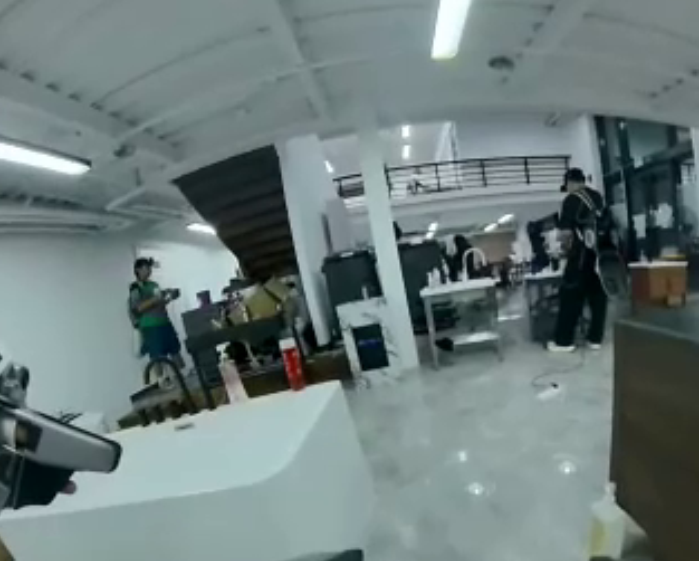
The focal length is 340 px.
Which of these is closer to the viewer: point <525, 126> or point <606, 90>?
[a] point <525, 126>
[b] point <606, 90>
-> b
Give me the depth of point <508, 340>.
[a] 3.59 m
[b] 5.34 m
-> a
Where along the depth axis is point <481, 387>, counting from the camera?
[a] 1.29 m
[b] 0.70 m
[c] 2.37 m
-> c
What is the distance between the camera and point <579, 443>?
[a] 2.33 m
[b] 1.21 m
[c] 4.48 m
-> b
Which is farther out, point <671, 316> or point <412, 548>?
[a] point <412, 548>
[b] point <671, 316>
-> a
